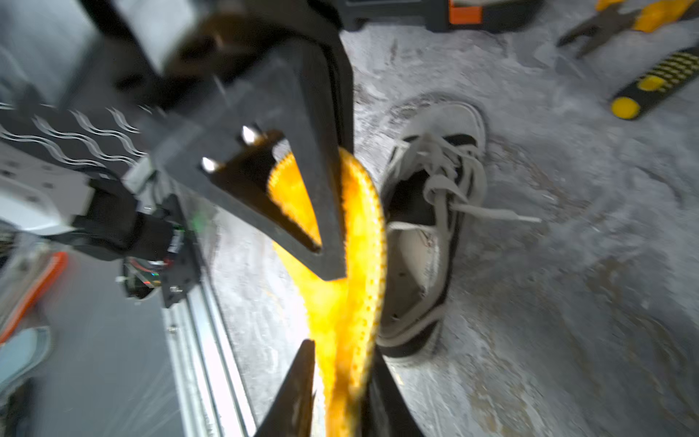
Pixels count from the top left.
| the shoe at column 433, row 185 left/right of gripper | Right. |
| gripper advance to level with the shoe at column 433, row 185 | 9.9 cm. |
